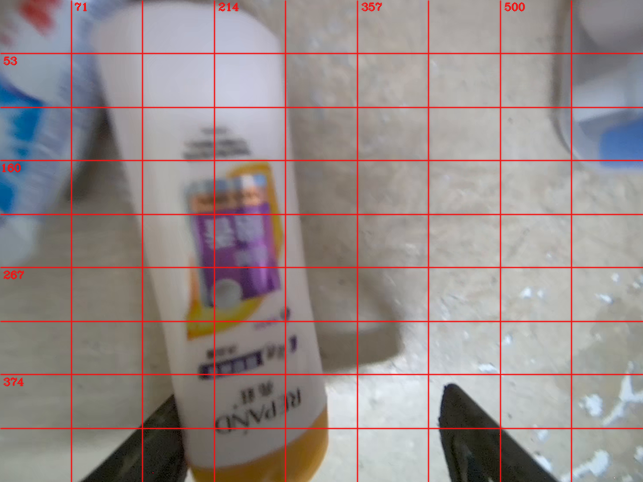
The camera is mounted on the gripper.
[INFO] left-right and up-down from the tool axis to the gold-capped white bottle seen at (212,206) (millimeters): left 24, up 65
